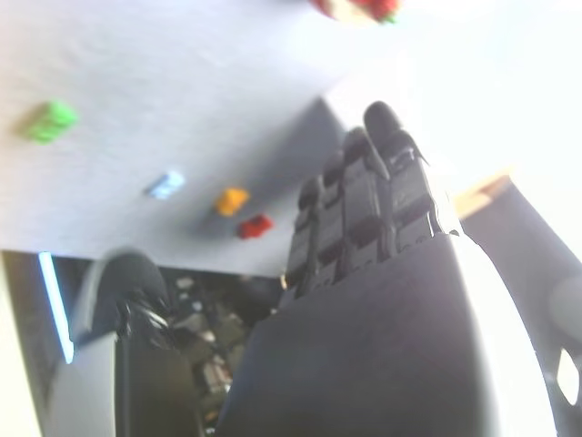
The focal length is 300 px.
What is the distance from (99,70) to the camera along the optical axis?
199 mm

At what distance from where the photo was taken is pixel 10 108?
18.9 centimetres

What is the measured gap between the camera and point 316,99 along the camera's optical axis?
13.00 inches

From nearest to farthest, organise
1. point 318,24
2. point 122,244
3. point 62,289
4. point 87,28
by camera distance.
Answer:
point 87,28, point 318,24, point 122,244, point 62,289

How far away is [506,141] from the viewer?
26.6 centimetres

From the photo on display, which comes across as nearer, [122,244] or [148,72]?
[148,72]

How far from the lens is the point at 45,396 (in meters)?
0.45

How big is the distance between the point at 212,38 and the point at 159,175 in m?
0.15

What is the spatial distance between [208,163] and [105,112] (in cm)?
11.9

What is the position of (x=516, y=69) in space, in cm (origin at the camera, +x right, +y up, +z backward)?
(29.3, 23.3, -42.3)

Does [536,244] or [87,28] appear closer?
[87,28]

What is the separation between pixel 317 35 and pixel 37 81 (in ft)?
0.69

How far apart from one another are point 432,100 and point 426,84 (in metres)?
0.02

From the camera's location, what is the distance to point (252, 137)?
33.5 cm

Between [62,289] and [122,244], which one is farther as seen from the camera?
[62,289]

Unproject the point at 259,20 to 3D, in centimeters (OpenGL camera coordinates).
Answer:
(-3.9, 15.9, -22.4)

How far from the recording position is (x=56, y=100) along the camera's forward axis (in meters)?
0.20

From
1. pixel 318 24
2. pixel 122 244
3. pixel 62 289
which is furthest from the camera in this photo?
pixel 62 289

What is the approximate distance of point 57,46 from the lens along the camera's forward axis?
0.17 metres

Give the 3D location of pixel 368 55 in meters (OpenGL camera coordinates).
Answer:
(0.059, 0.184, -0.310)

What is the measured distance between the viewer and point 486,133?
0.888 feet

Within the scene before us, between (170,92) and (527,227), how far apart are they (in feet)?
2.23

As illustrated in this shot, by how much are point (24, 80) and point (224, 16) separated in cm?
13.4
